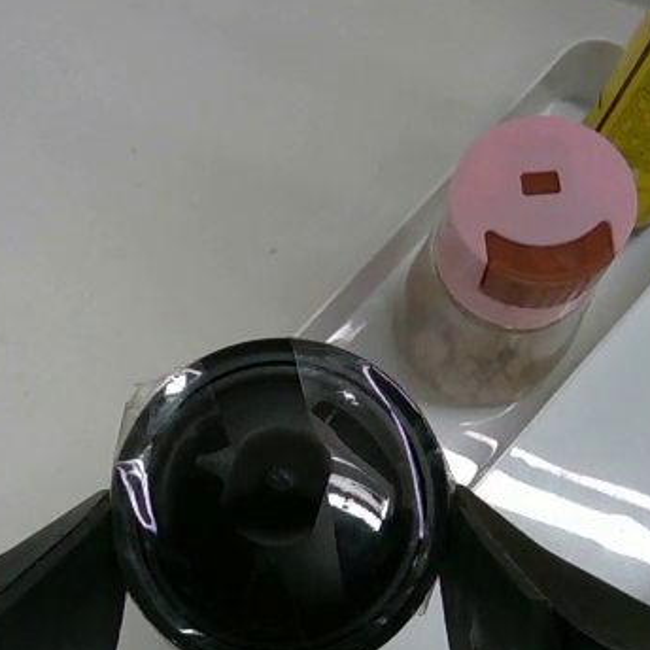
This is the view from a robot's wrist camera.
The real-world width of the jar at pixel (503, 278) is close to 4.6 cm.
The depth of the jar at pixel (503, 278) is 18.5 cm.
